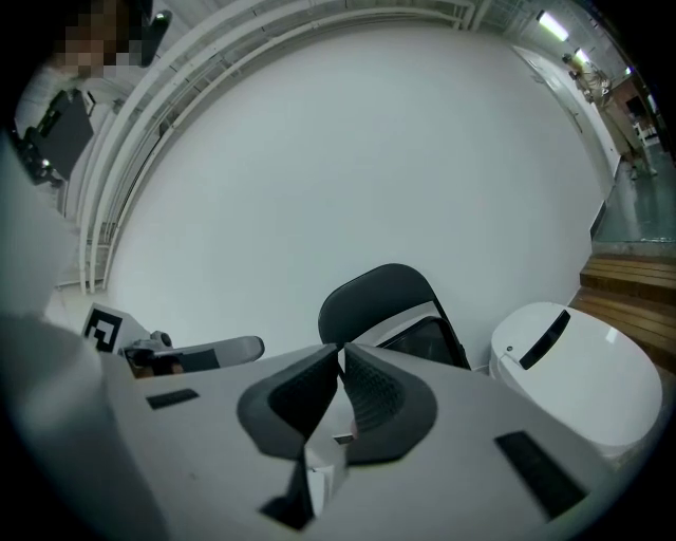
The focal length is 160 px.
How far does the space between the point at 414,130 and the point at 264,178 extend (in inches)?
28.75

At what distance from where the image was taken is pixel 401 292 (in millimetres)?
563

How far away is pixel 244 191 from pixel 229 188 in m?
0.110

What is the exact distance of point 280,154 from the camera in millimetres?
644

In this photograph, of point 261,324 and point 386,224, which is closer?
point 386,224

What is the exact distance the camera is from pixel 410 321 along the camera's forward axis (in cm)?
58.9

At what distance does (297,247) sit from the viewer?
65.3cm

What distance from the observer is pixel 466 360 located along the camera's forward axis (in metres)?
0.476

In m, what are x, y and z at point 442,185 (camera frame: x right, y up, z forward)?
(0.436, 0.336, 0.564)

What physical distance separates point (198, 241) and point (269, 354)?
0.738 metres

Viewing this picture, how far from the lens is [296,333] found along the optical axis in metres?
0.675

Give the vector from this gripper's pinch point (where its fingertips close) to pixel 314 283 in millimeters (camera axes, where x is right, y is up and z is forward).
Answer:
(-93, -24, 545)

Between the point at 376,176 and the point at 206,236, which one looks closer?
the point at 376,176

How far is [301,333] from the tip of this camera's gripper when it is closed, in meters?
0.638

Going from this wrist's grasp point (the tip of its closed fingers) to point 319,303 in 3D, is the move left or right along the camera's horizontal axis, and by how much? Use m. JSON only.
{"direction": "left", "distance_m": 0.072}

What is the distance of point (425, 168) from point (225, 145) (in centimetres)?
106.9

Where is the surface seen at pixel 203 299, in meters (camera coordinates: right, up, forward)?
(-0.774, -0.198, 0.746)

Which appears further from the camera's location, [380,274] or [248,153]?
[248,153]

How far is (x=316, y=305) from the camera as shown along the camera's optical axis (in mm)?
655

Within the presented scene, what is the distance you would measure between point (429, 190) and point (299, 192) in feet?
1.792

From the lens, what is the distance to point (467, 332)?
57.9cm

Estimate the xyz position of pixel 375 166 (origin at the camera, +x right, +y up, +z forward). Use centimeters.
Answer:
(15.4, 41.1, 59.6)

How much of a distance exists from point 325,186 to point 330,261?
1.031 feet

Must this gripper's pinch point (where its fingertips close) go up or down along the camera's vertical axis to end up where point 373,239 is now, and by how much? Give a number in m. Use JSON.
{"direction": "up", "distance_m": 0.154}

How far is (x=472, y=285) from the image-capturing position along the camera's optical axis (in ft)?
1.866
